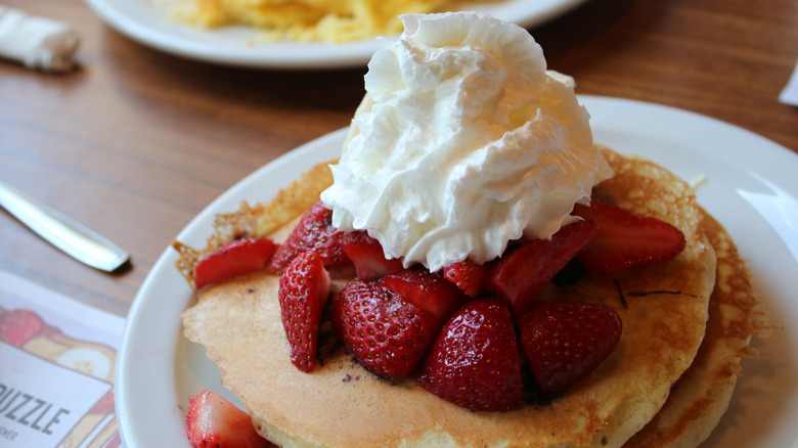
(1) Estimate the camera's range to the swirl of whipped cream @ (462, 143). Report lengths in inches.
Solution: Roughly 10.4 in.
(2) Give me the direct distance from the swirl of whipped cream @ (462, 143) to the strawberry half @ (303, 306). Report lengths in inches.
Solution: Roughly 2.5 in.
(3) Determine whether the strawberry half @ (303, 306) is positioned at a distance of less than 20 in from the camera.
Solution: Yes.
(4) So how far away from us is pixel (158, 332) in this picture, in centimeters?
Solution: Roughly 31.6 cm.
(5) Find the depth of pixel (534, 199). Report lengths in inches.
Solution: Roughly 10.4 in.
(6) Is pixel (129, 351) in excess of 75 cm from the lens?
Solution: No.
